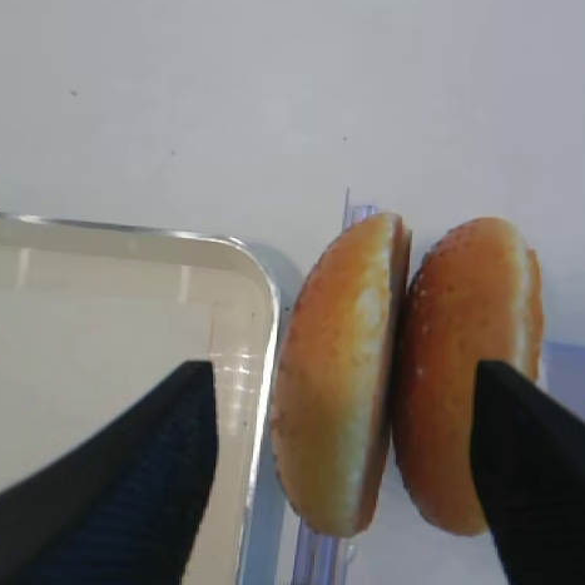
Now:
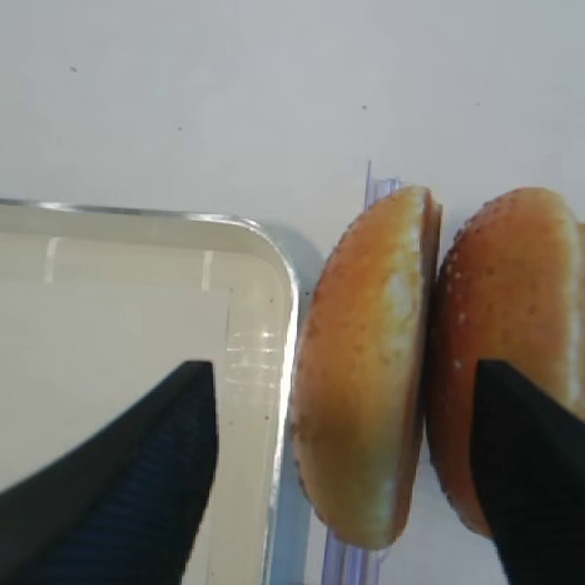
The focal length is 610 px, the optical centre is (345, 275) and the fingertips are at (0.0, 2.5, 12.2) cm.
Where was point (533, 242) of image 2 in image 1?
[487, 265]
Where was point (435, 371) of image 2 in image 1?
[400, 378]
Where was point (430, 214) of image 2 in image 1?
[400, 238]
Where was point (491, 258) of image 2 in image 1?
[451, 278]
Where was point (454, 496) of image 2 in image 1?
[414, 492]
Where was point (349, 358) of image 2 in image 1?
[325, 360]
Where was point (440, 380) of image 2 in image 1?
[405, 386]
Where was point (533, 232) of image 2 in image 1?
[487, 256]
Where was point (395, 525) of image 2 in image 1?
[361, 513]
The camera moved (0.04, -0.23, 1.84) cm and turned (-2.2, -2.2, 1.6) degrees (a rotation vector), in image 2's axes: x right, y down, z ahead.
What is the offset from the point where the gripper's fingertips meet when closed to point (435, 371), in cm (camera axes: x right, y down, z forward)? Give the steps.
In image 1: (400, 378)
Lens distortion: small
Without the rotation = (400, 378) rotated by (2.2, 2.2, -1.6) degrees = (426, 353)
Parallax in y = 353 - 371 = -18 px
Pixels from centre = 353 - 275 = 78 px
Depth = (focal length * move down - pixels from centre * move ahead) / parallax = (610 * (-0.23) - 78 * 1.84) / (-18) = (-140.3 - 143.52) / (-18) = -283.82 / (-18) = 15.8 cm
Right of the camera = (x - centre x) * depth / focal length = (435 - 345) * 15.8 / 610 = 2.3 cm
Down from the camera = (y - centre y) * depth / focal length = (371 - 275) * 15.8 / 610 = 2.5 cm
From the fingertips = (right, down, depth) - fingertips = (2.3, 2.5, 15.8) - (0.0, 2.5, 12.2) = (2.3, 0.0, 3.6) cm
Would the fingertips close on that exact spot? no
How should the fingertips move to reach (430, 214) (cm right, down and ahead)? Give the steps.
In image 1: (400, 238)
Lens distortion: small
Without the rotation = (400, 238) rotated by (2.2, 2.2, -1.6) degrees = (423, 212)
Parallax in x = 423 - 430 = -7 px, too small to triangulate
Estimated depth ~ 15.1 cm
Right of the camera = (x - centre x) * depth / focal length = (430 - 345) * 15.1 / 610 = 2.1 cm
Down from the camera = (y - centre y) * depth / focal length = (214 - 275) * 15.1 / 610 = -1.5 cm
From the fingertips = (right, down, depth) - fingertips = (2.1, -1.5, 15.1) - (0.0, 2.5, 12.2) = (2.1, -4.0, 2.9) cm
Would the fingertips close on that exact spot? no
